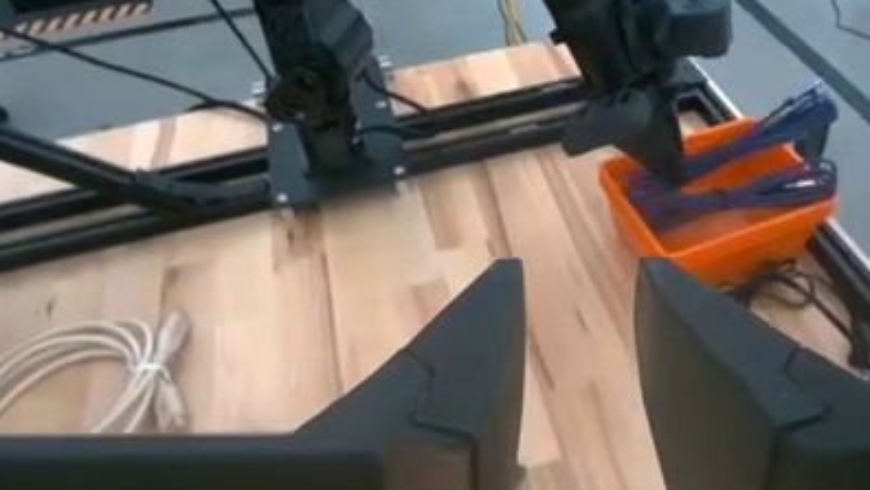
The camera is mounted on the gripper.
> Fingertips: closer than 30cm to the orange basket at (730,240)? Reply YES or NO.
NO
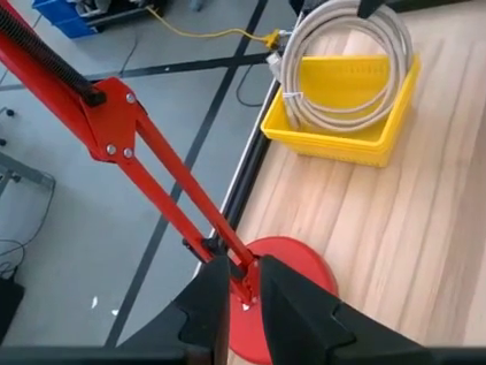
> Fingertips: closer than 70cm to the yellow basket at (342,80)? Reply YES or NO.
YES
